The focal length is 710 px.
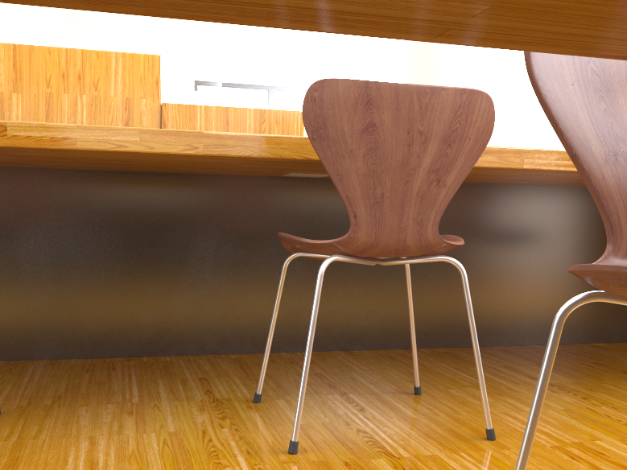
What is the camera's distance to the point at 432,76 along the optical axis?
276 centimetres

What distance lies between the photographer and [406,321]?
2.37 m

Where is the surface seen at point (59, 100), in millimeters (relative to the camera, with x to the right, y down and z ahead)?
(-806, -428, 2281)

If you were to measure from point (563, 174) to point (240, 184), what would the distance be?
0.95 meters

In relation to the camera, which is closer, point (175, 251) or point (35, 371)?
point (35, 371)

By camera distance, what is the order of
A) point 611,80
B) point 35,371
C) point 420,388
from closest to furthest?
point 611,80 → point 420,388 → point 35,371

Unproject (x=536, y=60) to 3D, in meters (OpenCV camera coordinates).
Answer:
(0.25, -0.19, 0.80)

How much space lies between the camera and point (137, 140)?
1.42 meters

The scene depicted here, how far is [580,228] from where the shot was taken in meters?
2.53

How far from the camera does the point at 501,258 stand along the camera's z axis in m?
2.45

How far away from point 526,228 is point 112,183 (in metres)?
1.39

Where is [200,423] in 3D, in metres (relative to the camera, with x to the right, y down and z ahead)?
(-0.24, 0.40, 1.48)

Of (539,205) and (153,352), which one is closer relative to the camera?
(153,352)

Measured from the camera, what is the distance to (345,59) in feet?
23.7

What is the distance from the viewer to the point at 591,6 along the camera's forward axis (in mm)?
380

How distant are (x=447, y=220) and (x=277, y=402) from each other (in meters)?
1.01

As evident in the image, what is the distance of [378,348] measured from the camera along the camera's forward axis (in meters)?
2.35

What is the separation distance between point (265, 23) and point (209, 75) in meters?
6.66

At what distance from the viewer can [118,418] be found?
1.51 meters

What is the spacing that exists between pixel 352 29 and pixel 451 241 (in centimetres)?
114

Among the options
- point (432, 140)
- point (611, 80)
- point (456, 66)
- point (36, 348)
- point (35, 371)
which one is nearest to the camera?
point (611, 80)

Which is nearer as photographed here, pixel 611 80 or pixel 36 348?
pixel 611 80

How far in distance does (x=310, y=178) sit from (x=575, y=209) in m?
0.98
